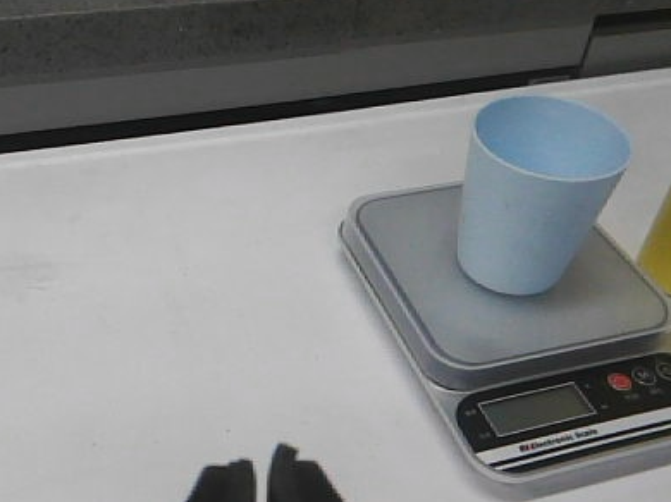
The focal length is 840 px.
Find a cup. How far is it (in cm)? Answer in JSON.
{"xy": [546, 155], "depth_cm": 44.1}
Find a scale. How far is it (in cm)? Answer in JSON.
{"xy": [565, 385], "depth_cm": 42.5}
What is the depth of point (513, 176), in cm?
38.7
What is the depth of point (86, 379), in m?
0.44
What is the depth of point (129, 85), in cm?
58.9
